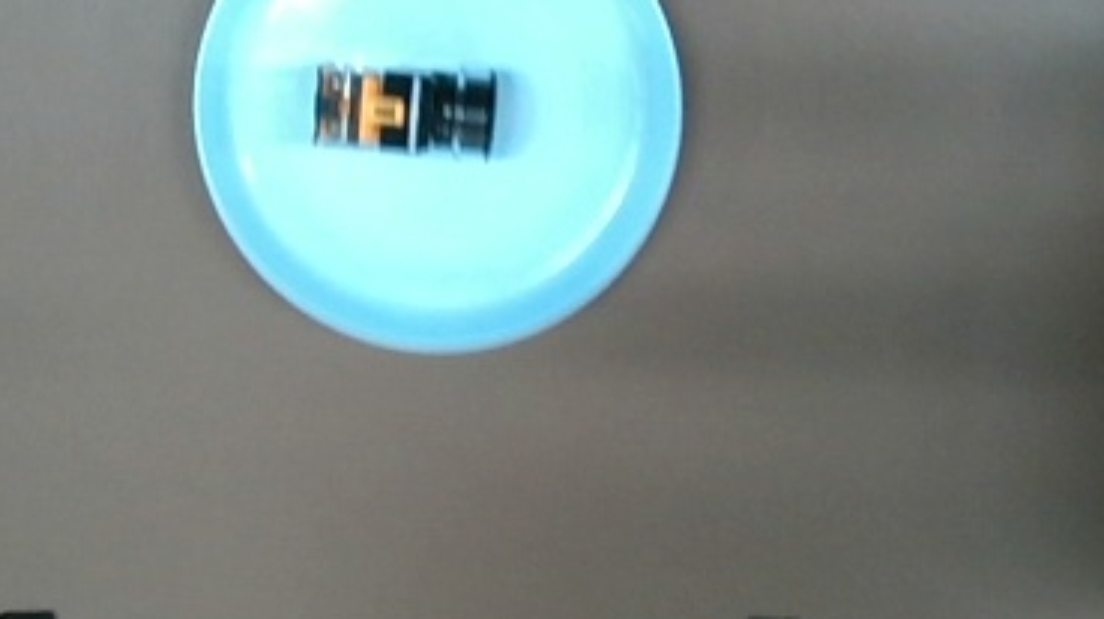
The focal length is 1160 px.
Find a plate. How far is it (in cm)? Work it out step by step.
Location: (441, 264)
Opposite edges: (192, 106), (683, 106)
Span in pixels = 683 − 192 = 491 px
Actual span ≈ 18.6 cm
Depth = focal length × actual span ÷ span in pixels = 1160 × 18.6 ÷ 491 = 43.9 cm
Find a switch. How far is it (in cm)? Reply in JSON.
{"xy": [411, 106], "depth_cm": 42.4}
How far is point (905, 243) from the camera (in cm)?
46.5
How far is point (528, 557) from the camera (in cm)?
49.6
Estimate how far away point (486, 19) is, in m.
0.443
